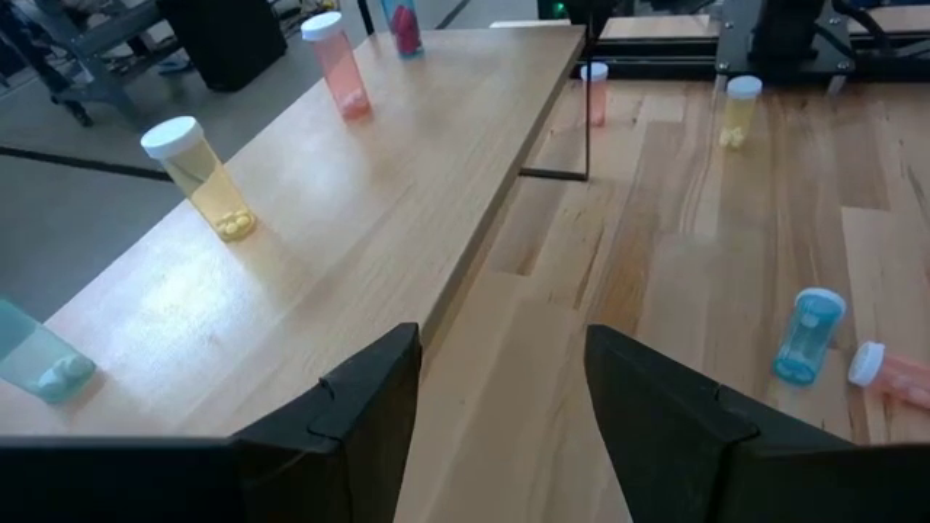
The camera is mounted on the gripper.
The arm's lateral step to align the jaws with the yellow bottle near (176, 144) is 0.144 m left.
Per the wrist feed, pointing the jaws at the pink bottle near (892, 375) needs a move down.
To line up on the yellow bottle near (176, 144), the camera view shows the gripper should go up.
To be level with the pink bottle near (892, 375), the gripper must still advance 0.134 m.
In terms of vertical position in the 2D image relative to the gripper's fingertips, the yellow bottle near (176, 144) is further up.
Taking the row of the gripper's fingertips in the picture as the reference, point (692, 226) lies above it.
